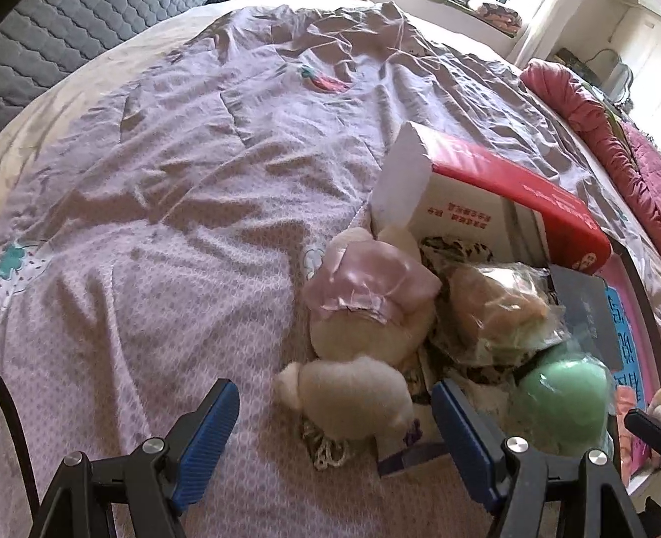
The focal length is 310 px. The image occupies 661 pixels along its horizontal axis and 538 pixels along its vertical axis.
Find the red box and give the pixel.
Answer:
(515, 201)

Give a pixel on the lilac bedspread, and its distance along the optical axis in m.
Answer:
(140,201), 0.181 m

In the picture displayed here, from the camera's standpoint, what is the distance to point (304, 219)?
0.646 feet

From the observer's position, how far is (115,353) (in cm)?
11.9

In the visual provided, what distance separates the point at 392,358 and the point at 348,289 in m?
0.036

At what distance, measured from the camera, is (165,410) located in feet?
0.378

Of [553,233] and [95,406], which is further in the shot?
[553,233]

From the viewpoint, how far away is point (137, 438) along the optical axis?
0.104 metres

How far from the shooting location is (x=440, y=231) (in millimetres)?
162

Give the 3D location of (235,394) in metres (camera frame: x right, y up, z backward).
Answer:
(-0.038, -0.049, -0.110)

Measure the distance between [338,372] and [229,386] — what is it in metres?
0.044

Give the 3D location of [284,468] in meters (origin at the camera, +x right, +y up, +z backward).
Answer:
(-0.021, -0.087, -0.113)

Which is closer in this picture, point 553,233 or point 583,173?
point 553,233

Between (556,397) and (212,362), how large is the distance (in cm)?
16.2

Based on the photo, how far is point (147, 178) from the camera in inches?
7.47

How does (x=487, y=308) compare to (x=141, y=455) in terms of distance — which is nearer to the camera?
(x=141, y=455)

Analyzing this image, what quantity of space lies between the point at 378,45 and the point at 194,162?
465mm

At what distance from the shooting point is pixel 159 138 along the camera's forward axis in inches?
8.34

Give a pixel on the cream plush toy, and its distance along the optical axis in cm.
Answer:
[355, 395], 11.4 cm

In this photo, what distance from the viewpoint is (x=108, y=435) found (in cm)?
10.1
